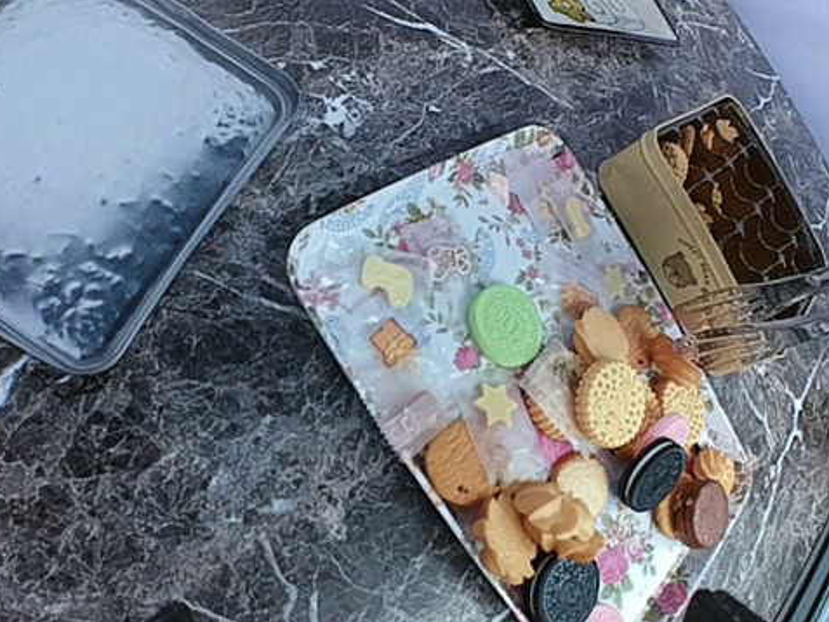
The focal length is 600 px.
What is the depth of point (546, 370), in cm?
30.3
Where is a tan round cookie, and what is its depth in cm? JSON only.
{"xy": [610, 402], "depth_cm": 30.5}
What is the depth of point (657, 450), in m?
0.315
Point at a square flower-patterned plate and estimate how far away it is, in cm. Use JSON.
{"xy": [475, 190], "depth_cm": 33.7}
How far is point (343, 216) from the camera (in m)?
0.279
